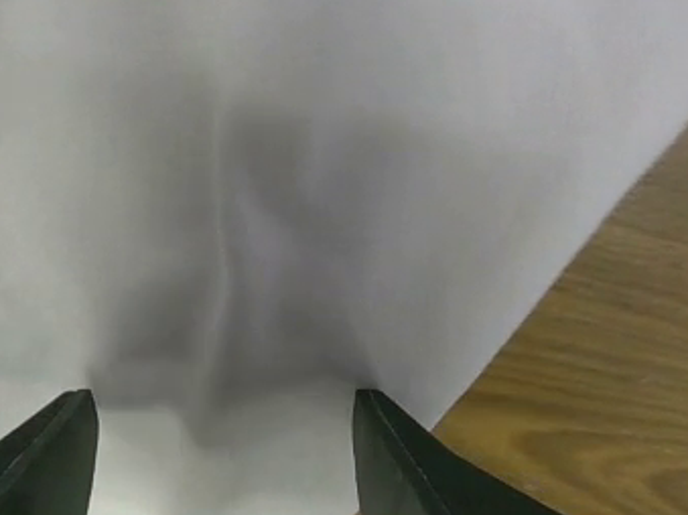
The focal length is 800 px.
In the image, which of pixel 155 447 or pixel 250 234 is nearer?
pixel 250 234

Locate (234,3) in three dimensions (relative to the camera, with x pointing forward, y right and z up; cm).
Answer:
(10.5, -1.5, 3.3)

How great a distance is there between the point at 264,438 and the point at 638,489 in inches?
3.04

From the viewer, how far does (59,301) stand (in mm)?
137

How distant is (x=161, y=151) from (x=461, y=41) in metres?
0.046

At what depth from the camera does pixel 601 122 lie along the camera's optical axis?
0.115 m

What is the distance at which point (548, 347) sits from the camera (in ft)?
0.473

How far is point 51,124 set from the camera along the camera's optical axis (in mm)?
115

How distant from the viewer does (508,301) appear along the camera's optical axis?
5.35 inches

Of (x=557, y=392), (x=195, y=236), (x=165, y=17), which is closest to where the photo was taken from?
(x=165, y=17)

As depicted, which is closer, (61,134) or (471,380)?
(61,134)

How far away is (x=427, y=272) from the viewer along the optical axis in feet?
0.435

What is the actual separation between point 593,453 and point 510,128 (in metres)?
0.077

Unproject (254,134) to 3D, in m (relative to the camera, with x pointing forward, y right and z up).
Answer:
(0.117, -0.013, 0.018)

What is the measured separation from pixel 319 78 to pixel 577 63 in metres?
0.034

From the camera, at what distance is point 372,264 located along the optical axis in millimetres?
132

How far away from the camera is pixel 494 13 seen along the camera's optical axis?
0.348ft

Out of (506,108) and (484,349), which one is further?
(484,349)

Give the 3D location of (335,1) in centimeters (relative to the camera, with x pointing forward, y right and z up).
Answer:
(10.5, -0.1, 3.3)

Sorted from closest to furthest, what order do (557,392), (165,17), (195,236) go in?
(165,17) < (195,236) < (557,392)

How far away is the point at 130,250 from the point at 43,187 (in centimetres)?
1.7

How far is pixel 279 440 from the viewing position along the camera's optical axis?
157mm

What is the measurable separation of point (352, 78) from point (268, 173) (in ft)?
0.064
